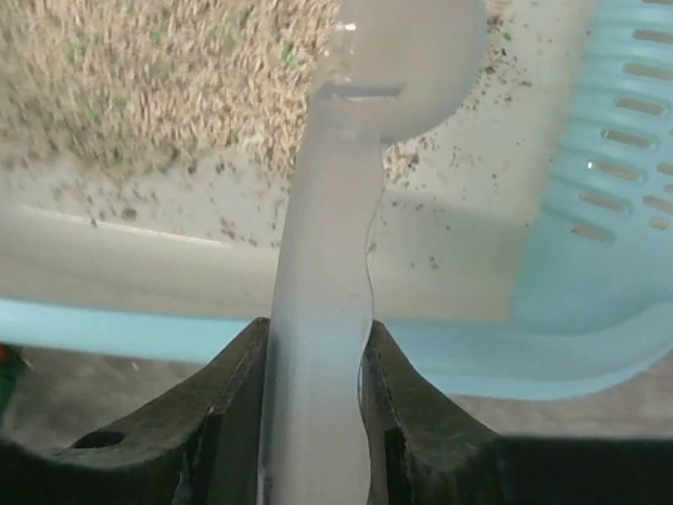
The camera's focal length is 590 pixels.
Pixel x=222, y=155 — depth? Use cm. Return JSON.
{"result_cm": 32.0}
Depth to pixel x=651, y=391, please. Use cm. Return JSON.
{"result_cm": 36.4}
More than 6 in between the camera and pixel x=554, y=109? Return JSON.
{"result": true}
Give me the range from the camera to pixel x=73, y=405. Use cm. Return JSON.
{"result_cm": 35.1}
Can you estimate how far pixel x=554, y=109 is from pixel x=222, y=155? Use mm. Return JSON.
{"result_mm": 183}
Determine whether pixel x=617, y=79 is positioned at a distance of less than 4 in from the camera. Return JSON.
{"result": false}
